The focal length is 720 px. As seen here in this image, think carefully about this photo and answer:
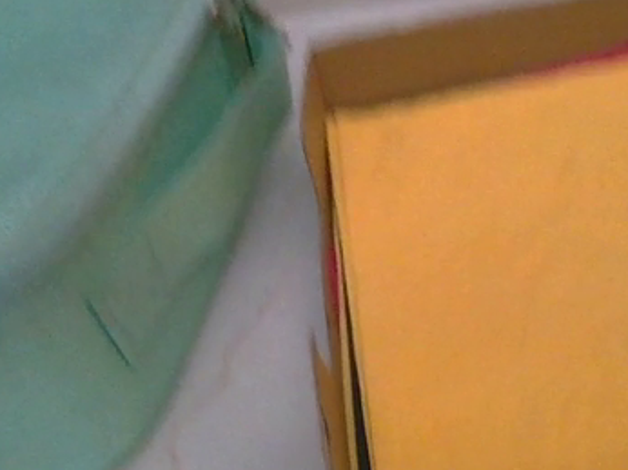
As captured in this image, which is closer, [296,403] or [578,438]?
[578,438]

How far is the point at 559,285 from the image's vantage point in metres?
0.222

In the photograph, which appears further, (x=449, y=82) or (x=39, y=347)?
(x=449, y=82)

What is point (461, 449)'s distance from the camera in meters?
0.192

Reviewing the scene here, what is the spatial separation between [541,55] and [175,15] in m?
0.148

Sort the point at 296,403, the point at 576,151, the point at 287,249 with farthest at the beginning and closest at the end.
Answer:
the point at 287,249, the point at 576,151, the point at 296,403

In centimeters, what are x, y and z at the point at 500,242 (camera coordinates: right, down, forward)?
(6.4, 0.3, 24.1)

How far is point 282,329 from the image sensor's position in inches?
10.24

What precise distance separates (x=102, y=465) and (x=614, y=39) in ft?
0.831

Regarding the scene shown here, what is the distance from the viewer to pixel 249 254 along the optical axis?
11.42 inches

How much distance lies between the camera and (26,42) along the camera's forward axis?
27.4 centimetres

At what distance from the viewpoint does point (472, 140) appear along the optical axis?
28.0 centimetres

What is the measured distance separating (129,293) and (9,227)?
4.5 centimetres

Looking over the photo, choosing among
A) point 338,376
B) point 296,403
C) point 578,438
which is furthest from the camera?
point 296,403

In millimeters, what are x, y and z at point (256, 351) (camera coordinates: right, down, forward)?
(-20, 41, 256)

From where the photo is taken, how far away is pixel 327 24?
442mm

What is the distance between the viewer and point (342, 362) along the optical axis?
21.3cm

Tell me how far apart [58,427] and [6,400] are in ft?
0.061

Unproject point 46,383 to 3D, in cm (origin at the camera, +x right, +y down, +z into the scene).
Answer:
(-7.2, 4.1, 20.2)

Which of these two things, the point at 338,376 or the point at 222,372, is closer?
the point at 338,376

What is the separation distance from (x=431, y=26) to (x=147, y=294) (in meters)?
0.153

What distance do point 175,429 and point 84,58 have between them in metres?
0.128

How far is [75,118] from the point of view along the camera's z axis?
0.222 metres
